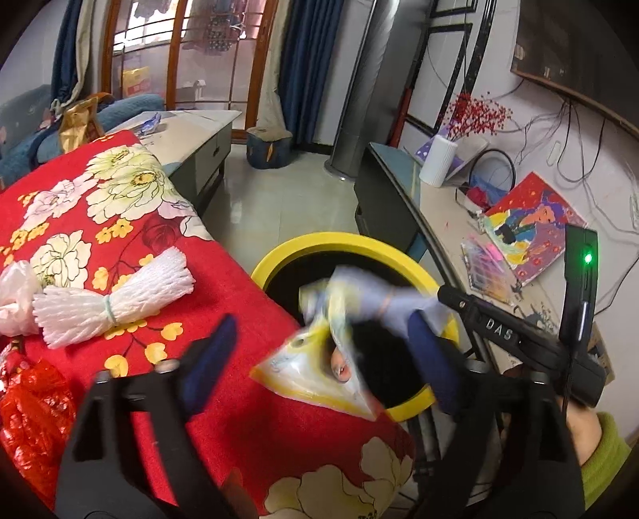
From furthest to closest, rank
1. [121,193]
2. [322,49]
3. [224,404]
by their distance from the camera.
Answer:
1. [322,49]
2. [121,193]
3. [224,404]

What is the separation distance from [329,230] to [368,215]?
25.6 centimetres

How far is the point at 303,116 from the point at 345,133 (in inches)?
14.90

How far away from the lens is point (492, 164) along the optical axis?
0.76 metres

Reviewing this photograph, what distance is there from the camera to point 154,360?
126 mm

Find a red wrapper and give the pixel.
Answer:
(31, 415)

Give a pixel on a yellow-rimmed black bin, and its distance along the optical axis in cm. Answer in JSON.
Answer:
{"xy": [352, 244], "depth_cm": 36.2}

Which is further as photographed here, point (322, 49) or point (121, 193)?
point (322, 49)

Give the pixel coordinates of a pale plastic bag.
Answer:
[15,291]

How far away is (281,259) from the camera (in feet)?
1.02

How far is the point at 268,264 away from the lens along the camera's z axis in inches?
11.69

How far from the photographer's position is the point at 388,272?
371 mm

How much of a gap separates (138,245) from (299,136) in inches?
71.34

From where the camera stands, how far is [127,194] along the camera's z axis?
0.751 feet

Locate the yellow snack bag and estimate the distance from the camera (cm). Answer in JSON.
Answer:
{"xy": [319, 371], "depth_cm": 15.2}

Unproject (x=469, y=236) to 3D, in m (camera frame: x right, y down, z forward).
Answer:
(0.449, -0.053, 0.634)

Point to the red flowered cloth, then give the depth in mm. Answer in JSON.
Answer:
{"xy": [119, 208], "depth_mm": 209}

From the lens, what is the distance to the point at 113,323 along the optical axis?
12.5 centimetres

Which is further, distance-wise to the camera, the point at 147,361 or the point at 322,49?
the point at 322,49

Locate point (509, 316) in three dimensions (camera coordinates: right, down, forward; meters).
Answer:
(0.121, 0.040, 0.119)

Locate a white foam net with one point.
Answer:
(143, 289)

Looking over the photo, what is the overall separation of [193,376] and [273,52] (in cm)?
188.1

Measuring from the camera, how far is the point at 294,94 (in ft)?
4.80
